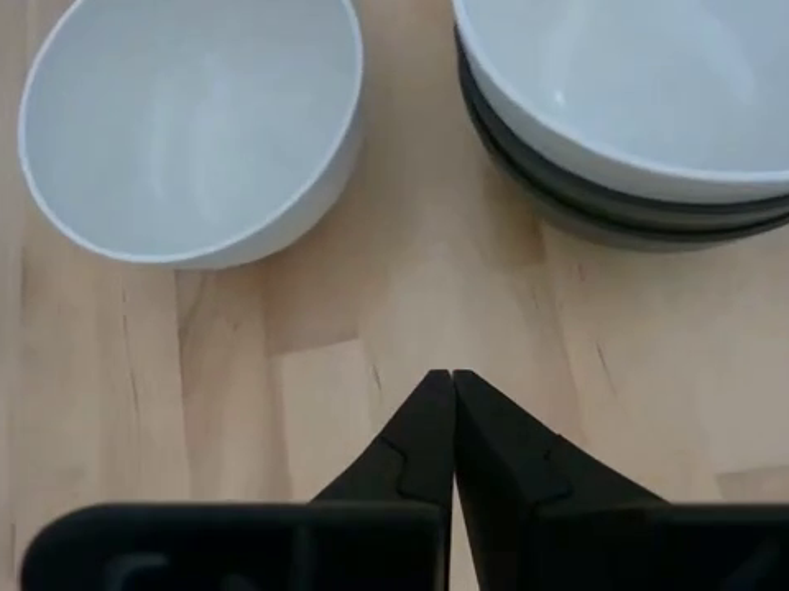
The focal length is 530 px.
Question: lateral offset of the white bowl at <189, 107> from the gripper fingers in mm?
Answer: 120 mm to the left

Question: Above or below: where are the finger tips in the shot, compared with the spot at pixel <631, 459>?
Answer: above

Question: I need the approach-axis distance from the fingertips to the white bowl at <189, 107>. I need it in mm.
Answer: around 188 mm

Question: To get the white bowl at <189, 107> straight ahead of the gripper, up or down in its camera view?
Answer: up

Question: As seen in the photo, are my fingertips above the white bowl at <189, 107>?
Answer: no

